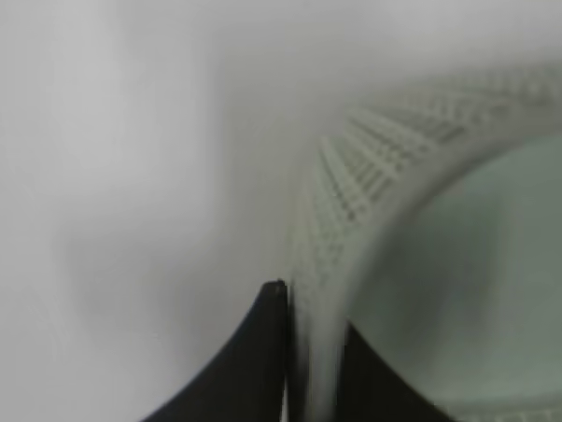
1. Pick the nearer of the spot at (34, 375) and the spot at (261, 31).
The spot at (261, 31)
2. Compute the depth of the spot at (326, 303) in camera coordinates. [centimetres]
Around 10.3 centimetres
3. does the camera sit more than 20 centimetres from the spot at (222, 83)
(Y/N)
N
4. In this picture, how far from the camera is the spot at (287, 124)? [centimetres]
Around 12.8 centimetres
